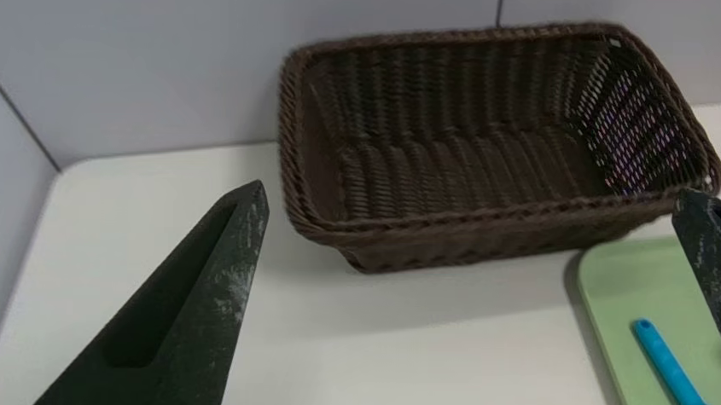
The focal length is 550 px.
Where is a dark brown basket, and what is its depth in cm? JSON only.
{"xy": [493, 142], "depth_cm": 52.0}
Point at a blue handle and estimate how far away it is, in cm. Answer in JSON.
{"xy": [656, 350], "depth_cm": 38.8}
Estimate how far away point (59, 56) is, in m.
0.428
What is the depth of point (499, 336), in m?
0.405
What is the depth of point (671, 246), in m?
0.452
